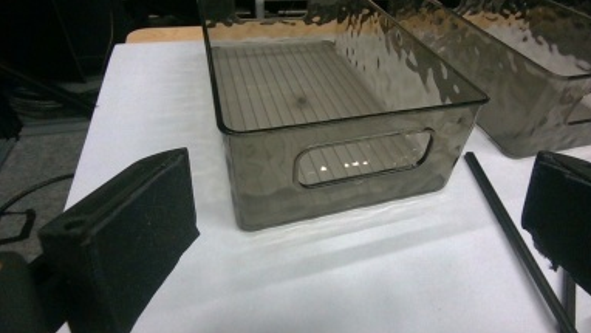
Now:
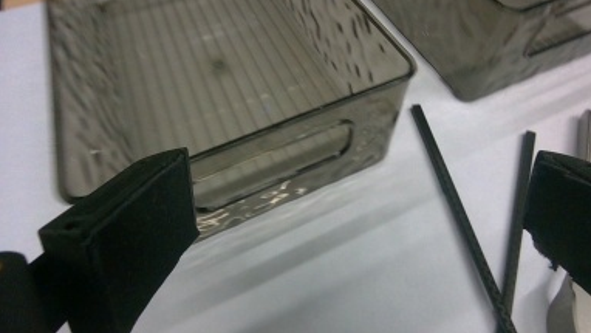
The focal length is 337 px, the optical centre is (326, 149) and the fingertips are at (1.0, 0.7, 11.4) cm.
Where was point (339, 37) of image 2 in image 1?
[411, 89]
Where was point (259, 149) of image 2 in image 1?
[352, 135]
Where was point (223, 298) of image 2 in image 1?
[299, 274]
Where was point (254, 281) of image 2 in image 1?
[329, 264]
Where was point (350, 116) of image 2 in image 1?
[433, 125]
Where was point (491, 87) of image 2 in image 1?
[534, 149]
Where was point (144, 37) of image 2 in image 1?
[241, 75]
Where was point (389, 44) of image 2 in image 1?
[464, 83]
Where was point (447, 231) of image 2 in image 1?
[503, 252]
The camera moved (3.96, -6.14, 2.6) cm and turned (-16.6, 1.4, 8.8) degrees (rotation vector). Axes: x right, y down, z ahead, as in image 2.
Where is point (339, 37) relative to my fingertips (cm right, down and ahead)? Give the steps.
Match in image 1: (411, 89)
Lens distortion: small
Without the rotation = (411, 89) rotated by (16.6, -1.4, -8.8) degrees = (392, -33)
Disparity in y = -33 - 37 = -70 px
Pixels from centre = -33 - 149 = -182 px
Depth = (focal length * move down - pixels from centre * move ahead) / disparity = (337 * (-6.14) - (-182) * 2.6) / (-70) = (-2069.18 - (-473.2)) / (-70) = -1595.98 / (-70) = 22.8 cm
Right of the camera = (x - centre x) * depth / focal length = (339 - 326) * 22.8 / 337 = 0.9 cm
Down from the camera = (y - centre y) * depth / focal length = (37 - 149) * 22.8 / 337 = -7.6 cm
Offset = (right, down, depth) - fingertips = (0.9, -7.6, 22.8) - (1.0, 0.7, 11.4) = (-0.1, -8.3, 11.4) cm
Between the fingers? no
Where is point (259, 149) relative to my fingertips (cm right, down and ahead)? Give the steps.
Match in image 1: (352, 135)
Lens distortion: small
Without the rotation = (352, 135) rotated by (16.6, -1.4, -8.8) degrees = (335, 30)
Disparity in y = 30 - 149 = -119 px
Pixels from centre = 30 - 149 = -119 px
Depth = (focal length * move down - pixels from centre * move ahead) / disparity = (337 * (-6.14) - (-119) * 2.6) / (-119) = (-2069.18 - (-309.4)) / (-119) = -1759.78 / (-119) = 14.8 cm
Right of the camera = (x - centre x) * depth / focal length = (259 - 326) * 14.8 / 337 = -2.9 cm
Down from the camera = (y - centre y) * depth / focal length = (149 - 149) * 14.8 / 337 = 0.0 cm
Offset = (right, down, depth) - fingertips = (-2.9, 0.0, 14.8) - (1.0, 0.7, 11.4) = (-3.9, -0.7, 3.4) cm
Between the fingers? no
